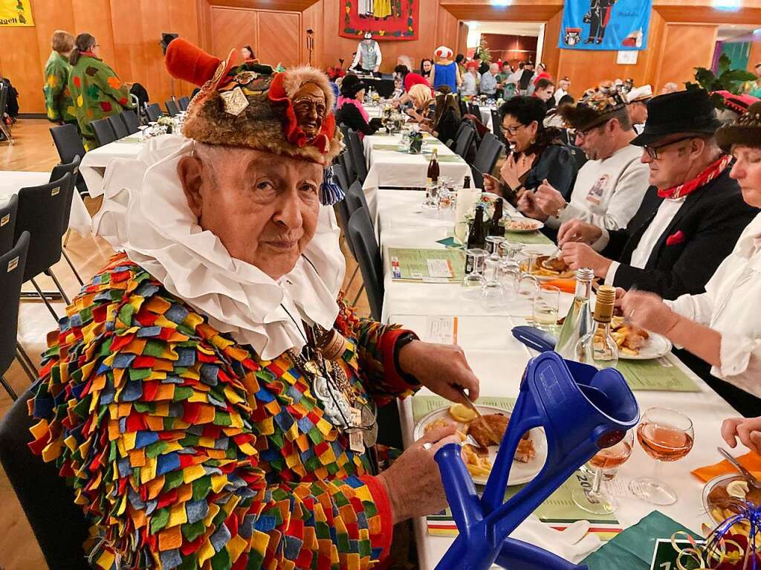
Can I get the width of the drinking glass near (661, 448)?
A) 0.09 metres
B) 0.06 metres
A) 0.09 metres
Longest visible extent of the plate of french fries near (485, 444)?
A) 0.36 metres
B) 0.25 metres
B) 0.25 metres
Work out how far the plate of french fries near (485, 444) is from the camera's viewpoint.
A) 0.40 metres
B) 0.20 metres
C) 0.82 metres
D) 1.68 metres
D) 1.68 metres
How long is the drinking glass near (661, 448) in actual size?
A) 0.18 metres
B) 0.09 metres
A) 0.18 metres
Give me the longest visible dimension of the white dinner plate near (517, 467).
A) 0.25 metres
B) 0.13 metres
A) 0.25 metres
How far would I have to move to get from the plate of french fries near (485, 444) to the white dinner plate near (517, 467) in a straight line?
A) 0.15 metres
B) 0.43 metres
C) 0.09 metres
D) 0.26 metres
C) 0.09 metres
